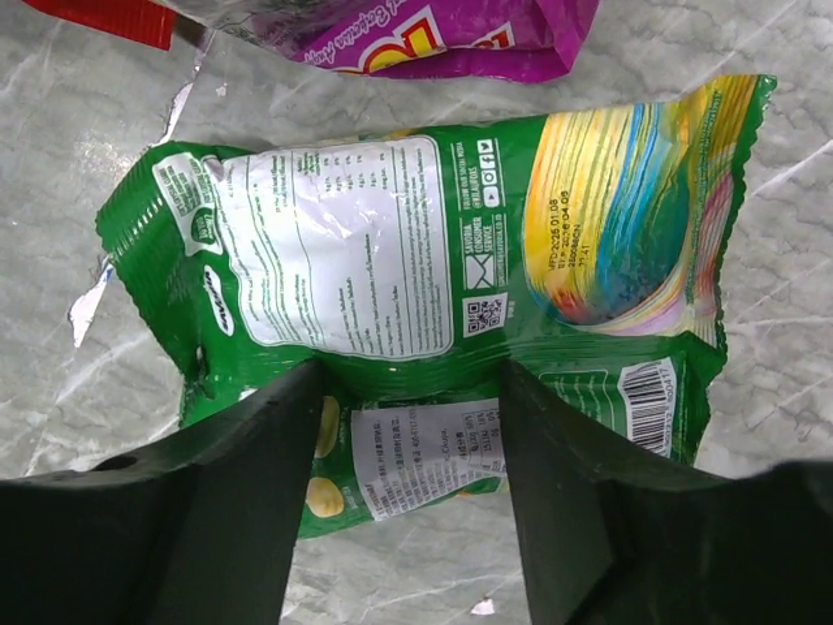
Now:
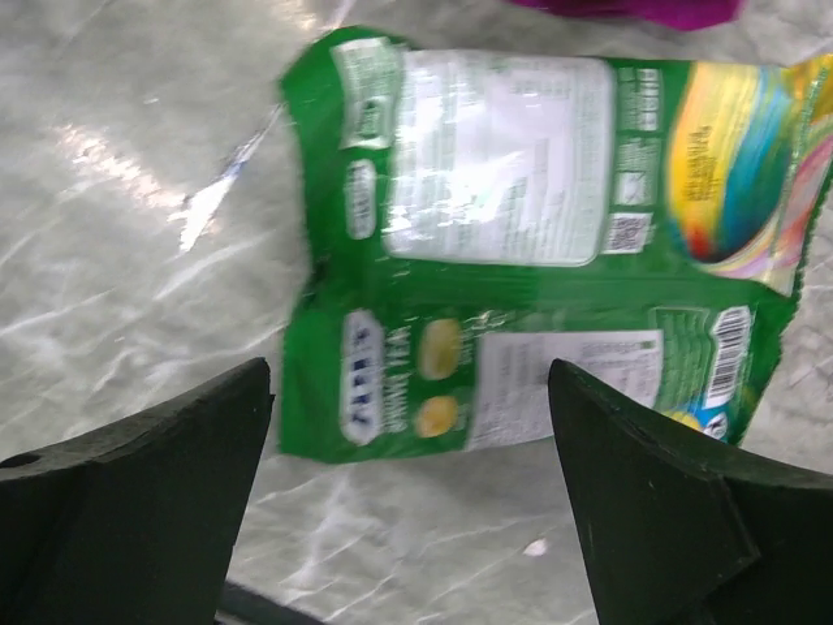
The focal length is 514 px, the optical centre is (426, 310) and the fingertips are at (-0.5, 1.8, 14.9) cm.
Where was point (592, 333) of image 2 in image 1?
[471, 403]
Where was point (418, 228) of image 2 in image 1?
[271, 325]
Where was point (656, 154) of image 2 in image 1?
[503, 231]
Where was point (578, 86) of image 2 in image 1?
[397, 173]
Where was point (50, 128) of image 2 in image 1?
out of view
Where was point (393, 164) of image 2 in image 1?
[231, 270]
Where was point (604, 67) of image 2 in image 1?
[431, 145]
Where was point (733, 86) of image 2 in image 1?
[593, 140]
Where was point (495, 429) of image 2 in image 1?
[393, 500]
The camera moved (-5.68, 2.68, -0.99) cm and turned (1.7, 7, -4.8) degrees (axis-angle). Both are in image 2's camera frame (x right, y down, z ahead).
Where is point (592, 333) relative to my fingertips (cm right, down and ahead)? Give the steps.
In image 1: (471, 403)
Lens distortion: small
Without the rotation = (471, 403) rotated by (-1.7, -7, 4.8) degrees = (400, 419)
Disparity in x = 400 − 592 = -192 px
Pixels from centre = 400 − 426 = -26 px
Depth = (focal length × move right − pixels from centre × move ahead) ÷ disparity = (514 × (-5.68) − (-26) × (-0.99)) ÷ (-192) = (-2919.52 − 25.74) ÷ (-192) = -2945.26 ÷ (-192) = 15.3 cm
Right of the camera = (x − centre x) × depth ÷ focal length = (592 − 426) × 15.3 ÷ 514 = 4.9 cm
Down from the camera = (y − centre y) × depth ÷ focal length = (333 − 310) × 15.3 ÷ 514 = 0.7 cm
From the fingertips = (right, down, depth) − fingertips = (4.9, 0.7, 15.3) − (-0.5, 1.8, 14.9) = (5.4, -1.1, 0.4) cm
Between the fingers? no
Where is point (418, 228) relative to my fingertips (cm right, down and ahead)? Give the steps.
In image 1: (271, 325)
Lens distortion: small
Without the rotation = (271, 325) rotated by (-1.7, -7, 4.8) degrees = (198, 325)
Disparity in x = 198 − 418 = -220 px
Pixels from centre = 198 − 426 = -228 px
Depth = (focal length × move right − pixels from centre × move ahead) ÷ disparity = (514 × (-5.68) − (-228) × (-0.99)) ÷ (-220) = (-2919.52 − 225.72) ÷ (-220) = -3145.24 ÷ (-220) = 14.3 cm
Right of the camera = (x − centre x) × depth ÷ focal length = (418 − 426) × 14.3 ÷ 514 = -0.2 cm
Down from the camera = (y − centre y) × depth ÷ focal length = (228 − 310) × 14.3 ÷ 514 = -2.3 cm
From the fingertips = (right, down, depth) − fingertips = (-0.2, -2.3, 14.3) − (-0.5, 1.8, 14.9) = (0.3, -4.1, -0.6) cm
Between the fingers? no
